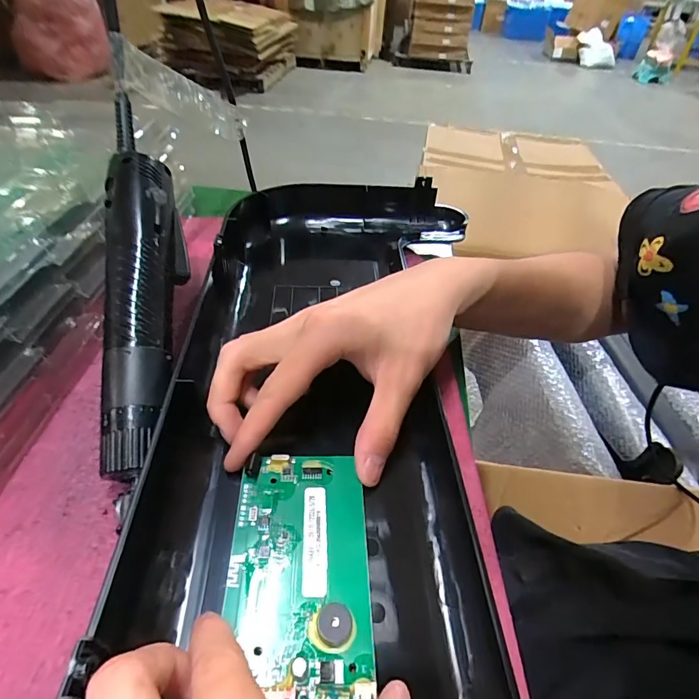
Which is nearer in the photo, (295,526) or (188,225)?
(295,526)

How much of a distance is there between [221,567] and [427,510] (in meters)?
0.100

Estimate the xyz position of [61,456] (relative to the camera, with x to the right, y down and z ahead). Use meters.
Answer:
(-0.152, 0.056, 0.232)

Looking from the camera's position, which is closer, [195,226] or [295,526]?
[295,526]

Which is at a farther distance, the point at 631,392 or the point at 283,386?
the point at 631,392

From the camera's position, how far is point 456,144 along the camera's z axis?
4.646 feet

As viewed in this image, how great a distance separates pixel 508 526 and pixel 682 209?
31.9 centimetres

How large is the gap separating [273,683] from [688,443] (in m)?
0.758

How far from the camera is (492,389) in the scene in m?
0.855

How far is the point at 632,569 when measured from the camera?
1.099ft

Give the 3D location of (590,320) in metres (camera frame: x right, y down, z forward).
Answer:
(0.188, -0.023, 0.343)

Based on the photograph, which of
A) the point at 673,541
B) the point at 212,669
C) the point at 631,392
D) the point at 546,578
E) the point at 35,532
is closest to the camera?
the point at 212,669

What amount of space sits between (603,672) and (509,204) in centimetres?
113.5

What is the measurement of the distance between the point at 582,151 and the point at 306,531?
5.455 ft

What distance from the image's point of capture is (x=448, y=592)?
0.623 feet

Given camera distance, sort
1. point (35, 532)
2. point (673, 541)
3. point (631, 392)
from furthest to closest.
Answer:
1. point (631, 392)
2. point (673, 541)
3. point (35, 532)

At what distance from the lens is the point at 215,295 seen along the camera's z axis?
0.326 m

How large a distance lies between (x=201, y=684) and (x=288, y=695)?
40 millimetres

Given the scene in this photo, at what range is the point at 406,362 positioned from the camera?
0.229 meters

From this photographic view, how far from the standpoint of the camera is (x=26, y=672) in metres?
0.164

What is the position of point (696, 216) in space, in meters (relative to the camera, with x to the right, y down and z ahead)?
(0.209, -0.080, 0.264)

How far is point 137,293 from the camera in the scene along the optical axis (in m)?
0.236

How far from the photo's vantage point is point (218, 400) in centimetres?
23.1
